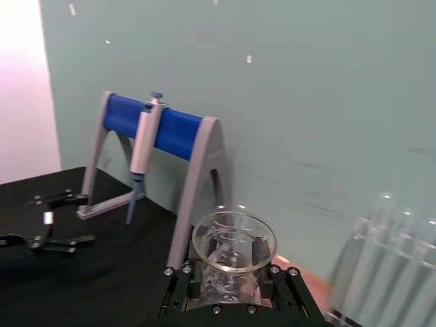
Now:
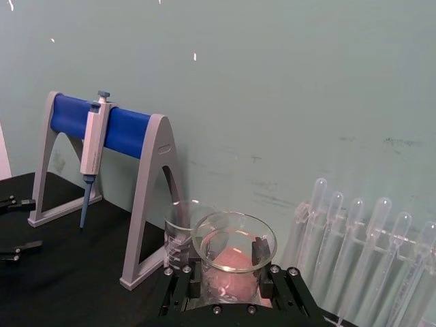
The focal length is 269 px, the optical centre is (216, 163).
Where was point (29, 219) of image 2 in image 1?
[78, 212]
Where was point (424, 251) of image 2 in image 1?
out of view
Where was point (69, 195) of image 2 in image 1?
[114, 191]
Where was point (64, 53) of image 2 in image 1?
[118, 54]
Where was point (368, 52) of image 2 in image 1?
out of view
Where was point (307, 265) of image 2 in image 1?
[362, 282]
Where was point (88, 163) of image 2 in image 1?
[138, 162]
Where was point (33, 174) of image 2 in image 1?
[82, 168]
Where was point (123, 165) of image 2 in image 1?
[168, 165]
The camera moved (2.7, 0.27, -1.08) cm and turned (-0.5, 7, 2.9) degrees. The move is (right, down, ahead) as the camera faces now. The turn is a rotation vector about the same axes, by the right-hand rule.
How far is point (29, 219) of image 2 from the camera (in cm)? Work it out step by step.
Match in image 1: (78, 212)
Lens distortion: small
Corrected for the turn = (78, 212) rotated by (0.5, -7, -2.9) degrees = (37, 221)
Disparity in x = 37 - 29 = 8 px, too small to triangulate
Depth ≈ 55.6 cm
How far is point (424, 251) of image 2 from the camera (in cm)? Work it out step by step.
Match in image 1: out of view, so can't triangulate
Depth ≈ 31.9 cm
